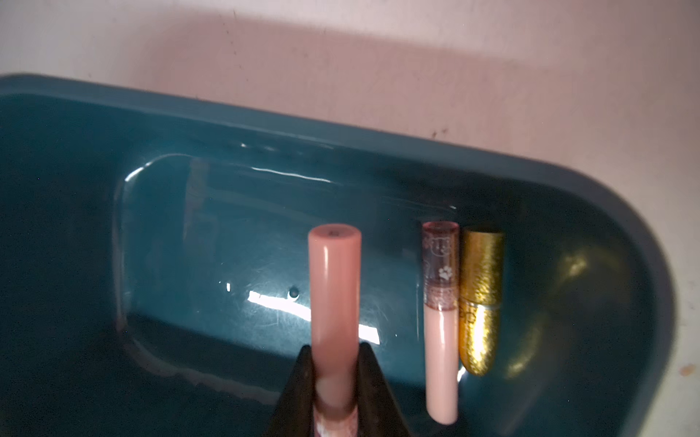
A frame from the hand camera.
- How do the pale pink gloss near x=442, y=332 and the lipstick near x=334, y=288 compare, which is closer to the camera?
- the lipstick
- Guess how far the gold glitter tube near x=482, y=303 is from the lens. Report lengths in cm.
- 12.4 cm
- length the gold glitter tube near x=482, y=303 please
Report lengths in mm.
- 73 mm
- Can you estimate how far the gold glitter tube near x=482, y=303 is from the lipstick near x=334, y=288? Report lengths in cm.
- 8.9 cm
